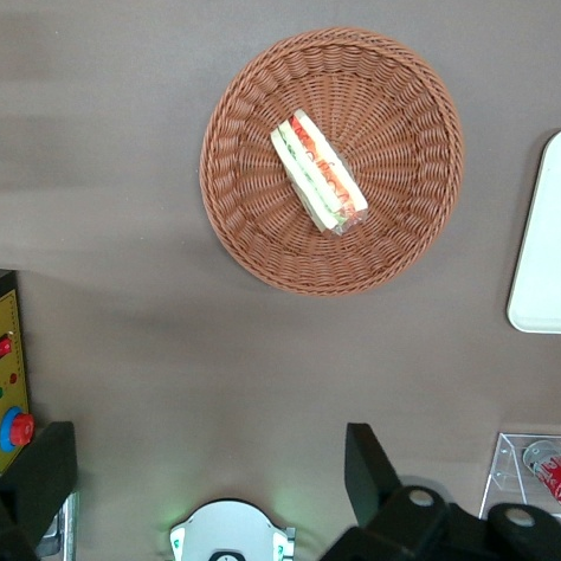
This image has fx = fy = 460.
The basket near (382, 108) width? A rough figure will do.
That'd be about 29 centimetres.
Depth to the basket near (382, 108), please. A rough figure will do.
Maybe 53 centimetres.
